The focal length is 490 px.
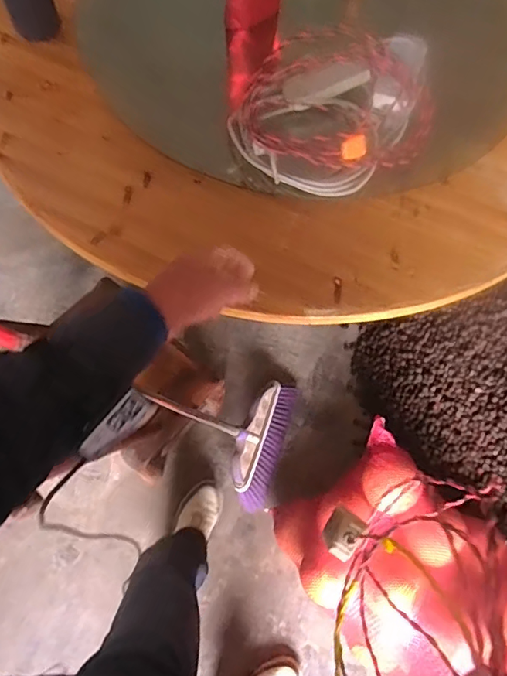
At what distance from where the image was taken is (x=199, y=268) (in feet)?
1.597

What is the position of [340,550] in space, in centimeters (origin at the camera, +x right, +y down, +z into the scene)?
(12.0, 29.3, 68.3)

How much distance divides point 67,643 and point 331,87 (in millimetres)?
1428

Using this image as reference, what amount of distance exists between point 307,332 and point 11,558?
3.467ft

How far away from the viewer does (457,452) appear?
1.362 metres

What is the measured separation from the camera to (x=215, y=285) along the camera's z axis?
483 millimetres

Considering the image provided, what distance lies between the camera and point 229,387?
1.589 metres

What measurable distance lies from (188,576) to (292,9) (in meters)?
1.276

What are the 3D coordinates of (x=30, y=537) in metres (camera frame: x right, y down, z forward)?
(-0.612, 0.547, 1.357)

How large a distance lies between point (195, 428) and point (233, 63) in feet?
3.218

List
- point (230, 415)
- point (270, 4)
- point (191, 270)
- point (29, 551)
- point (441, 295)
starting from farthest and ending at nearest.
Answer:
point (230, 415)
point (29, 551)
point (270, 4)
point (441, 295)
point (191, 270)

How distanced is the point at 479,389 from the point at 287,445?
0.572 meters

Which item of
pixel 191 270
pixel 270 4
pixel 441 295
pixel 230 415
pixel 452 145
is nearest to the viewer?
pixel 191 270

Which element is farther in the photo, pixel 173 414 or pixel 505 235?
pixel 173 414

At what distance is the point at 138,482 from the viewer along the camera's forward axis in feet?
4.536

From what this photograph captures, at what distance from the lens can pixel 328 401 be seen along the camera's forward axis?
5.064 ft

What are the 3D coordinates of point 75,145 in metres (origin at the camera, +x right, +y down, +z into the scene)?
(-0.346, -0.374, 0.959)

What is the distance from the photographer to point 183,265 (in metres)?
0.484

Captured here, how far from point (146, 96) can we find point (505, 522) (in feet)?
5.148

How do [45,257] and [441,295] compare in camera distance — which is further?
[45,257]

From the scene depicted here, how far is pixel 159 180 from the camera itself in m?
0.923

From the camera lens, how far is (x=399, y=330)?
1.533 meters

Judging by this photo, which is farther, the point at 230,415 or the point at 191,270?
the point at 230,415
